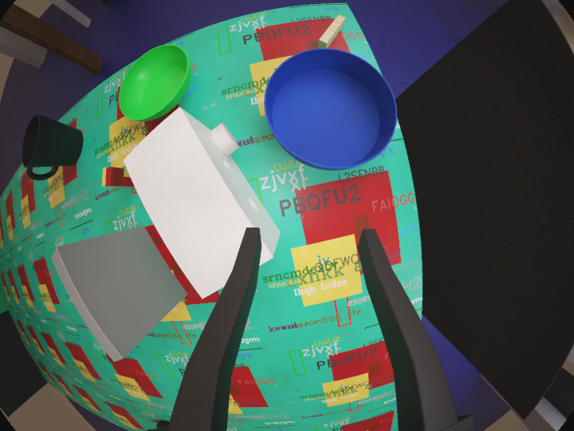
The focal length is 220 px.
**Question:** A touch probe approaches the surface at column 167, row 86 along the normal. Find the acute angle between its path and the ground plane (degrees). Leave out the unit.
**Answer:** 90

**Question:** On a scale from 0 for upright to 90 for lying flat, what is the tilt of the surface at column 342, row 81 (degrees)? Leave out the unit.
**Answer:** 90

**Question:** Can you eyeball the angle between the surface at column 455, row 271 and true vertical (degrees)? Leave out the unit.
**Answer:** 0

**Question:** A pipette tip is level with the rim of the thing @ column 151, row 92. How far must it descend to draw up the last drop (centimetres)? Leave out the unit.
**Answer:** 3

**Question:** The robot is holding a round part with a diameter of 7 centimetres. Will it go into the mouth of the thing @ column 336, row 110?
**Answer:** yes

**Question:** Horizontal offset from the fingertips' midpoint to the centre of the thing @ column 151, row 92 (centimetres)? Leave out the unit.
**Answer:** 23

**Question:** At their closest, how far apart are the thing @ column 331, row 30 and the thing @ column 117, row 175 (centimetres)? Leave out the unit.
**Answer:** 26

